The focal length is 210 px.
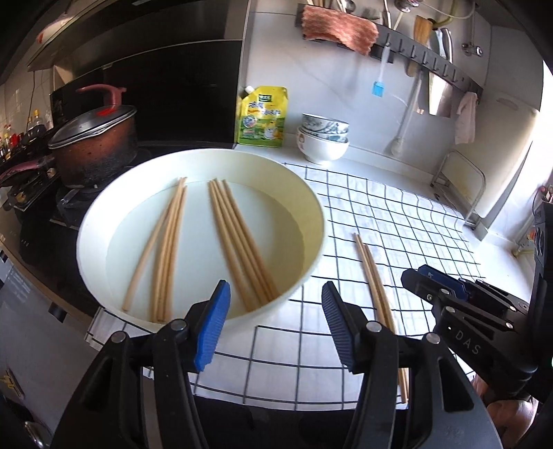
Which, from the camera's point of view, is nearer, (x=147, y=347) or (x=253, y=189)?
(x=147, y=347)

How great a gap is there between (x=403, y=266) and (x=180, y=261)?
1.058 ft

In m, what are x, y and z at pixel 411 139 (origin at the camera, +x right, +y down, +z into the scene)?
(0.419, -0.287, 0.510)

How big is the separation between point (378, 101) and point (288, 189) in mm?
441

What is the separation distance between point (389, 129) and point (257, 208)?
1.625 ft

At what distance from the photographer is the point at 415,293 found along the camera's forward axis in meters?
0.140

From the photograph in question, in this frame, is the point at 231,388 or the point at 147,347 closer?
the point at 147,347

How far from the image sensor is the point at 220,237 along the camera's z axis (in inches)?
10.12

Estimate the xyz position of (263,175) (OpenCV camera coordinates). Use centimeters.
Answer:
(-2.0, -8.8, 32.3)

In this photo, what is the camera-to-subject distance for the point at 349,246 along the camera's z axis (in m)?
0.311

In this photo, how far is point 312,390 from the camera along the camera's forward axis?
0.158m

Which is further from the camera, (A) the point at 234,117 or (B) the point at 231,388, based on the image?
(A) the point at 234,117

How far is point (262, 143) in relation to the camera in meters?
0.546

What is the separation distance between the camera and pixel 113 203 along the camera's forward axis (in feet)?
0.744

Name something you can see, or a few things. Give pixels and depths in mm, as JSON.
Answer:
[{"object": "white basin", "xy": [320, 221], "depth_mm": 228}]

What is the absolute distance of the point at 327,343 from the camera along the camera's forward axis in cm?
19.8

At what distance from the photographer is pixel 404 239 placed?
34.7 cm

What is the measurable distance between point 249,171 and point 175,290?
8.51 inches
